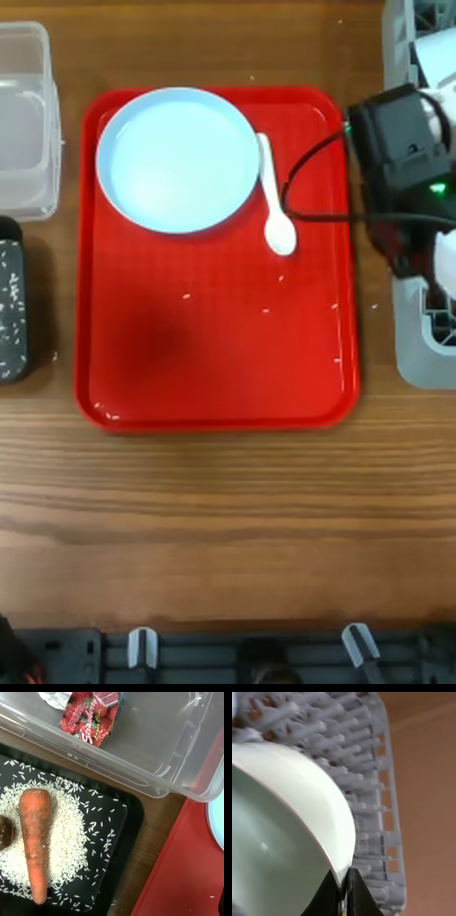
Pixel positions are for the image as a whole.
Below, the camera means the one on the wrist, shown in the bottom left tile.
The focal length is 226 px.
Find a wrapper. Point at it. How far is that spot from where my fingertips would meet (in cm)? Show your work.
Where the fingertips would meet: pixel (109, 897), depth ≈ 9.5 cm
Wrapper: pixel (87, 717), depth ≈ 26.1 cm
Ahead = object depth - fingertip depth = 26.1 - 9.5 = 16.6 cm
Right of the fingertips ≈ -2.7 cm
Down from the fingertips ≈ -15.0 cm
Total distance = sqrt(ahead^2 + right^2 + down^2) = sqrt(16.6^2 + (-2.7)^2 + (-15.0)^2) = 22.5 cm
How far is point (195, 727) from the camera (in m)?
0.31
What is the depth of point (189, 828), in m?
0.33
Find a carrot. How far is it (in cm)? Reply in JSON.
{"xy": [34, 842], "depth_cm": 25.9}
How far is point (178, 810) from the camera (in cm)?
32.5
